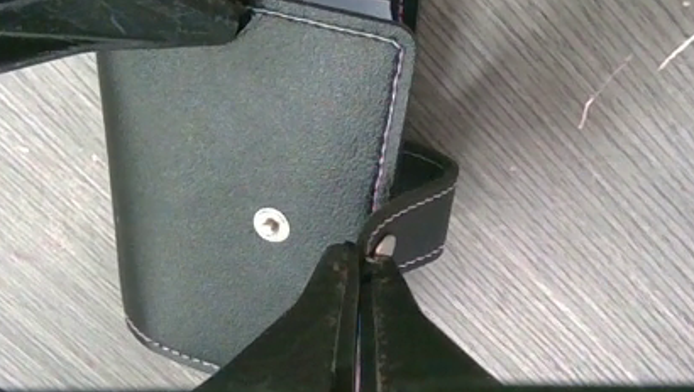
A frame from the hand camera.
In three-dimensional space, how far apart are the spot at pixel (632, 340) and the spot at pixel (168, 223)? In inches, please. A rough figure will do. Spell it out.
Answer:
five inches
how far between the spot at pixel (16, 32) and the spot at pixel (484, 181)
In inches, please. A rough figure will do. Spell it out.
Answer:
four inches
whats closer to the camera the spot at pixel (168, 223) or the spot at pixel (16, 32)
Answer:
the spot at pixel (16, 32)
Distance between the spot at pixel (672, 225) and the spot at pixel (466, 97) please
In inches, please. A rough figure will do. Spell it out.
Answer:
two inches
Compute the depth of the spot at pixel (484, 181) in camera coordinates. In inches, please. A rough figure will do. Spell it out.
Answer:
seven inches
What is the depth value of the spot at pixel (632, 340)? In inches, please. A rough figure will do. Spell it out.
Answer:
eight inches
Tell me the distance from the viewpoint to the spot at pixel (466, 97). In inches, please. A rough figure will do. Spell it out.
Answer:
seven inches
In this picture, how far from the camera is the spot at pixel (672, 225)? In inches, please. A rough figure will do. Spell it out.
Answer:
seven inches
